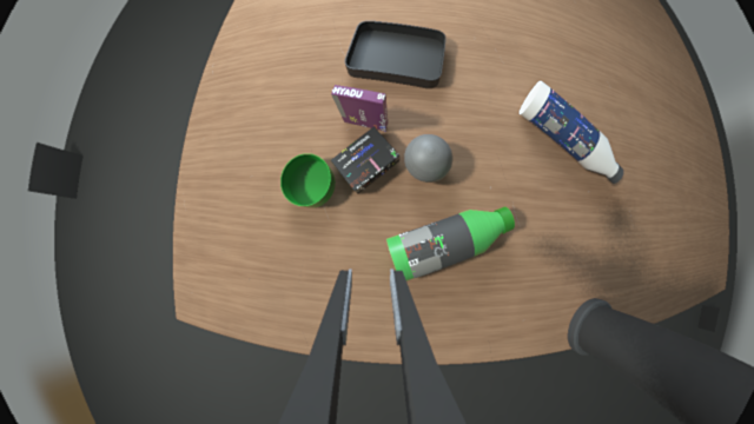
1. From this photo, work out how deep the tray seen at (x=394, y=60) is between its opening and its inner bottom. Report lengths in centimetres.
2.2 cm
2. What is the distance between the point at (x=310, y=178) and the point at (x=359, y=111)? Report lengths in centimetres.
10.8 cm
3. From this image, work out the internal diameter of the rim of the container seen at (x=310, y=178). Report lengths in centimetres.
6.3 cm
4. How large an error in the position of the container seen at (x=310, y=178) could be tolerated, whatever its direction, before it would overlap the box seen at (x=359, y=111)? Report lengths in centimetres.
6.1 cm
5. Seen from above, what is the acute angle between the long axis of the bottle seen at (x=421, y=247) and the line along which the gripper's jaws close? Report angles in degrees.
19 degrees
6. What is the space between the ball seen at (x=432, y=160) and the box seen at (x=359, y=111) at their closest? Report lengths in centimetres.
4.0 cm
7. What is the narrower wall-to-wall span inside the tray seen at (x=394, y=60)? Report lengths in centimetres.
9.8 cm
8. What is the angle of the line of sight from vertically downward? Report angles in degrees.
6 degrees
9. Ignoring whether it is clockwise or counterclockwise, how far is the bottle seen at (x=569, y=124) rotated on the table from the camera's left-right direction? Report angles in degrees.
34 degrees
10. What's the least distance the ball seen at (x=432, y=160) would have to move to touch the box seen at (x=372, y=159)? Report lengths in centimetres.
0.5 cm
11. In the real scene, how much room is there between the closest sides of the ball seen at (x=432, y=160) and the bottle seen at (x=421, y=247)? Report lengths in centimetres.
4.3 cm
